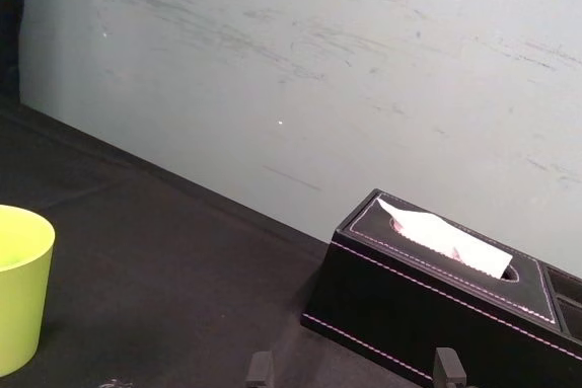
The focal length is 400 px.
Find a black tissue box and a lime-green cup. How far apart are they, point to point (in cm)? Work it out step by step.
Black tissue box: at (537, 332), depth: about 27.0 cm
Lime-green cup: at (25, 233), depth: about 22.6 cm
Offset in the image plane: about 32.2 cm
Depth offset = 27.0 - 22.6 = 4.4 cm
Straight-line distance = sqrt(offset in the image plane^2 + depth offset^2) = sqrt(32.2^2 + 4.4^2) = 32.5 cm
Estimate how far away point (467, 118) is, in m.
0.610
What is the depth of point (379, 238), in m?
0.307
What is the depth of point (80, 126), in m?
0.869
